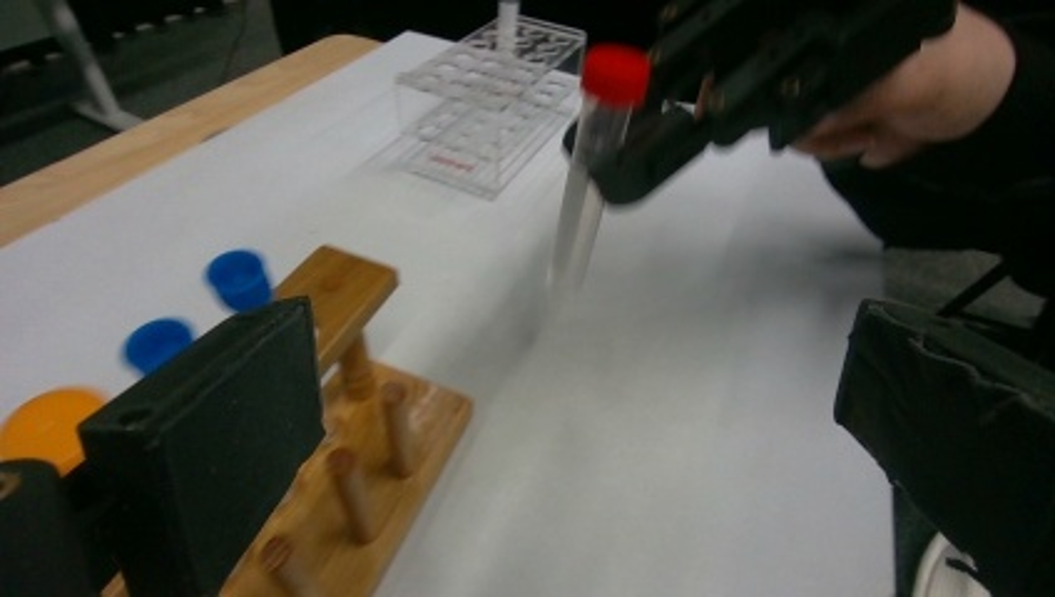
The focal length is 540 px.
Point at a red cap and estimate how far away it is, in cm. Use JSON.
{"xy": [618, 68], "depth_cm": 16.4}
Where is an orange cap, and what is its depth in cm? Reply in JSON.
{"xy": [38, 431], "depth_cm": 11.0}
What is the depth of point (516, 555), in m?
0.222
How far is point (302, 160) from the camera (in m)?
0.410
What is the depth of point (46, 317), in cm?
28.7
